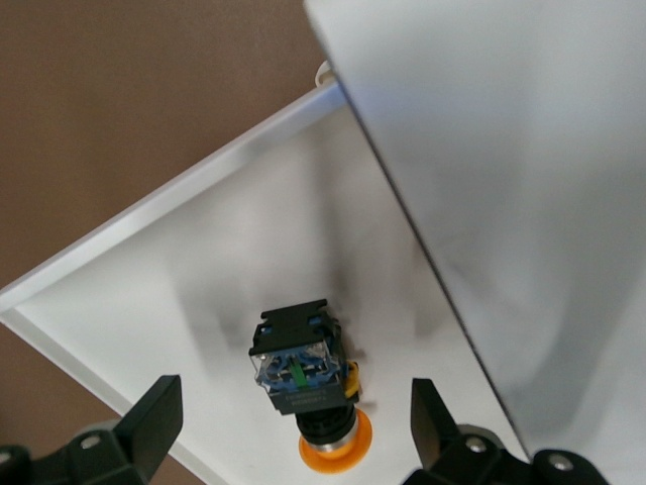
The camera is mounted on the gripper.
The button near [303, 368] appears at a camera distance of 0.163m.
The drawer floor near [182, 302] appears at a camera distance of 0.184m.
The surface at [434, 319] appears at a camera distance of 0.183m.
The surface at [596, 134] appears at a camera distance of 0.072m.
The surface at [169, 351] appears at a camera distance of 0.199m.
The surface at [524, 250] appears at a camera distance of 0.082m.
